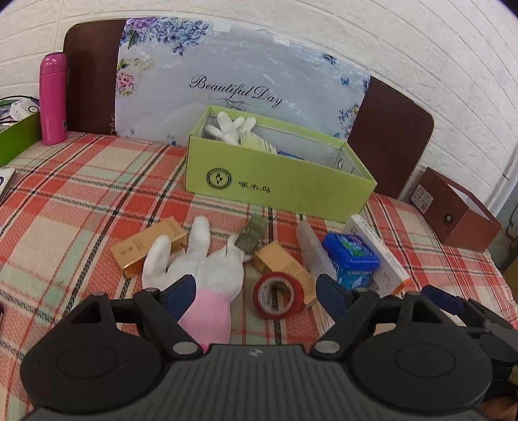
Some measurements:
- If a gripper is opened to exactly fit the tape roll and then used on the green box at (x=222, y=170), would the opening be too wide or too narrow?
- too narrow
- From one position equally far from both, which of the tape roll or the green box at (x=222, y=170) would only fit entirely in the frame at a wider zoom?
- the green box
